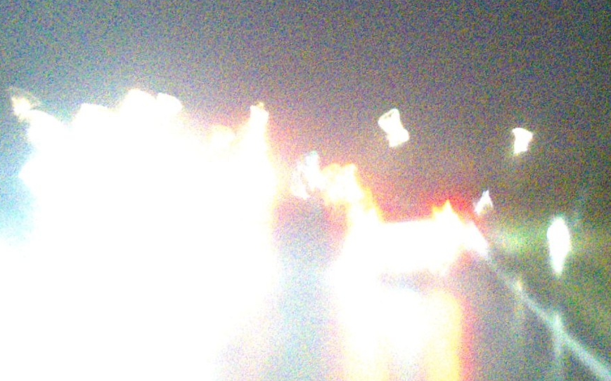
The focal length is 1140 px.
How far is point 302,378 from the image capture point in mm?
9621

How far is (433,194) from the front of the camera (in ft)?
59.2

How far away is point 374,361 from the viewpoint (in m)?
17.9

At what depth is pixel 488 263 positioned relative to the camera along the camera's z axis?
58.3 ft

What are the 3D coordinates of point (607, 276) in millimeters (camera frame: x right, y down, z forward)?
(6090, 1657, 22430)

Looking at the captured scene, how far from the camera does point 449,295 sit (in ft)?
58.6

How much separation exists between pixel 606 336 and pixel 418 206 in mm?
5516

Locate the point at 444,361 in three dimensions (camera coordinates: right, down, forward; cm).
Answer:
(217, 257, 1772)

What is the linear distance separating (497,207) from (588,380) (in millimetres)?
47101

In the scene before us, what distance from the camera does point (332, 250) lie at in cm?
1803

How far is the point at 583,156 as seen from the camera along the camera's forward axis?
152 feet

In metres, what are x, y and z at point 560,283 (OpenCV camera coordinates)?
(4.37, 1.52, 19.16)

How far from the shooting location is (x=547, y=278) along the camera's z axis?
20550 mm

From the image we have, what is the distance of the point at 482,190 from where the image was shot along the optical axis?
181 feet
